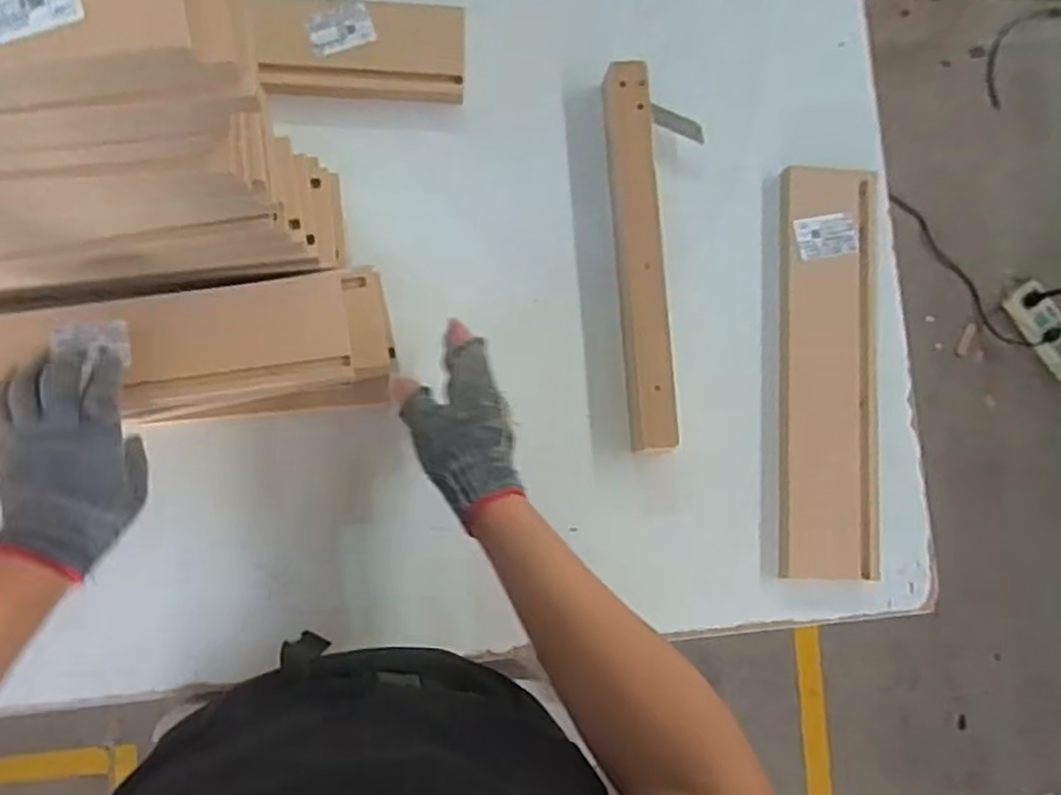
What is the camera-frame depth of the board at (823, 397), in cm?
72.1
